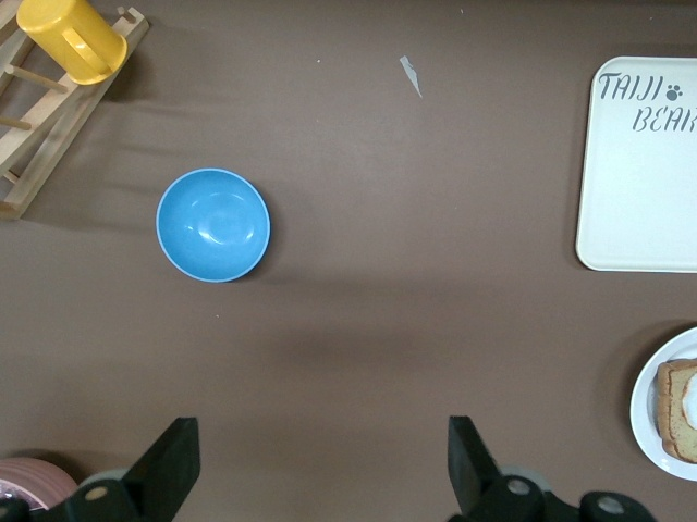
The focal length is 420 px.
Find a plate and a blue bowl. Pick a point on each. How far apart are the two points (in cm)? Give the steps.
Plate: at (645, 413), depth ≈ 56.3 cm
Blue bowl: at (212, 224), depth ≈ 53.4 cm
Offset across the image ≈ 62.5 cm
Depth offset = 56.3 − 53.4 = 2.9 cm
Distance = √(offset across the image² + depth offset²) = √(62.5² + 2.9²) = 62.6 cm
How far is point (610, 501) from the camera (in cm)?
9.4
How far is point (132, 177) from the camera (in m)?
0.54
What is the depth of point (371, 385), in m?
0.58
